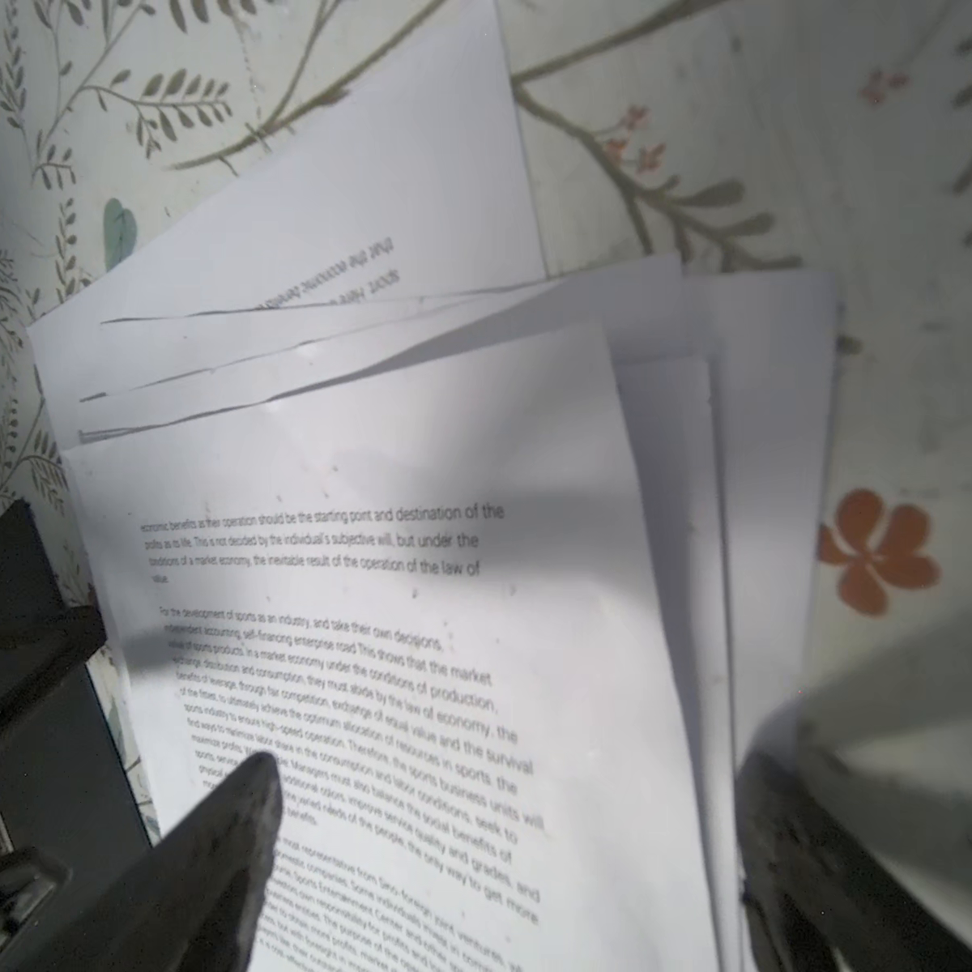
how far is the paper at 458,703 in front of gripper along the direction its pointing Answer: About 3.0 cm, forward only.
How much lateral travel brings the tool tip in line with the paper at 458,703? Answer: Something like 1.1 cm to the left.
